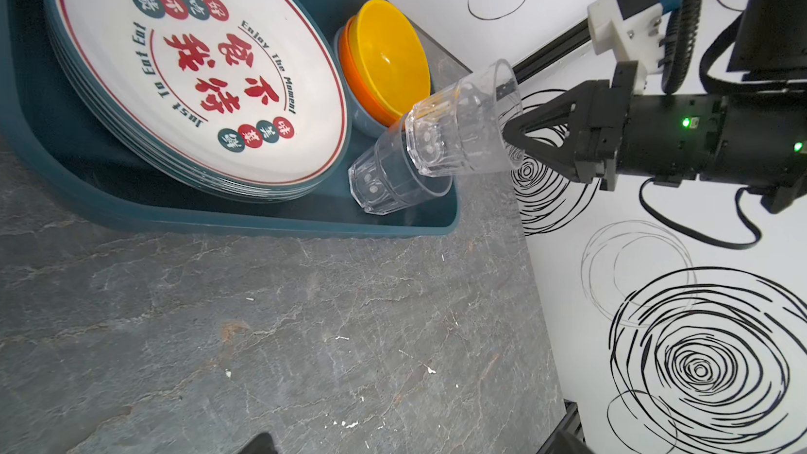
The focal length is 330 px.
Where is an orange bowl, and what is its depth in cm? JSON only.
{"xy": [376, 111], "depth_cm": 34.0}
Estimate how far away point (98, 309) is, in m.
0.192
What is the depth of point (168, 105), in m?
0.218
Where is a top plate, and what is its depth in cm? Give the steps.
Position in the image: (201, 47)
Edges: (93, 75), (338, 75)
Apparent size = 338 - 93 = 245 px
Physical size ~ 18.6 cm
Depth = focal length * physical size / apparent size = 330 * 18.6 / 245 = 25.1 cm
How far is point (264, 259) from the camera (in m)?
0.274
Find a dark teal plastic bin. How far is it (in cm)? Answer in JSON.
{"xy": [72, 145], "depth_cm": 19.5}
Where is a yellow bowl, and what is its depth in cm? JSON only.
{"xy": [386, 47], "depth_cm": 37.4}
